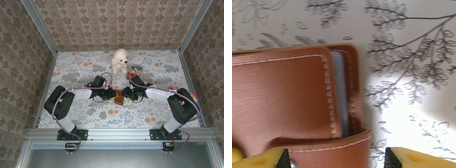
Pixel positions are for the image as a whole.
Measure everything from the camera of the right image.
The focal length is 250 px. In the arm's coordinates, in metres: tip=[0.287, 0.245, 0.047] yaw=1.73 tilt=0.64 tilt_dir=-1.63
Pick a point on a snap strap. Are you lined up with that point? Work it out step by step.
Snap strap: at (320, 163)
Spot straight below the gripper: (356, 141)
Offset right in the image ≈ -0.011 m
Offset up in the image ≈ -0.009 m
Image right, in the arm's axes = (cos(yaw), sin(yaw)) = (cos(1.73), sin(1.73)) = (-0.159, 0.987)
Image up, in the arm's axes = (-sin(yaw), cos(yaw)) = (-0.987, -0.159)
Move = offset right · image right + offset up · image up = -0.011 · (-0.159, 0.987) + (-0.009) · (-0.987, -0.159) = (0.011, -0.009) m
Target = tip + move = (0.287, 0.245) + (0.011, -0.009) = (0.298, 0.236) m
Distance to move = √(0.011² + (-0.009)²) = 0.014 m
Lined up (within 0.02 m)? 0.014 < 0.02, so yes
